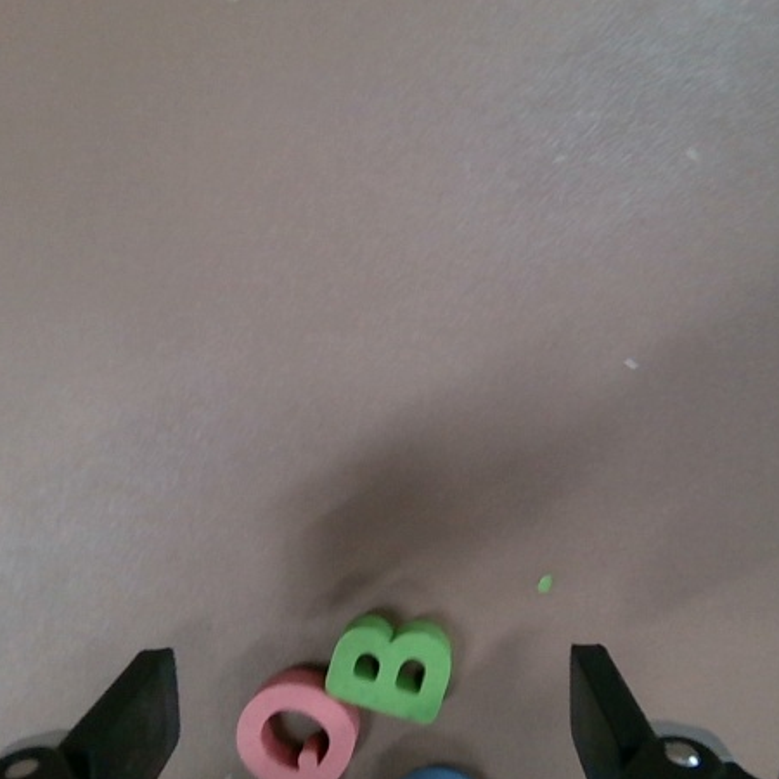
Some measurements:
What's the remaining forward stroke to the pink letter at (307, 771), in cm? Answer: 1.4 centimeters or so.
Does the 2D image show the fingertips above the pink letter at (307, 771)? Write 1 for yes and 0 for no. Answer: 1.
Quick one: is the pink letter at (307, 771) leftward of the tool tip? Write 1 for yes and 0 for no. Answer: 1
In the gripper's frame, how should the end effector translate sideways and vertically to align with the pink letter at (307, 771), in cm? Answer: The gripper should go 1.9 centimeters to the left and 4.0 centimeters down.
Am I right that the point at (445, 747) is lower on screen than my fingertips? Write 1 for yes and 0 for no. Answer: 1.
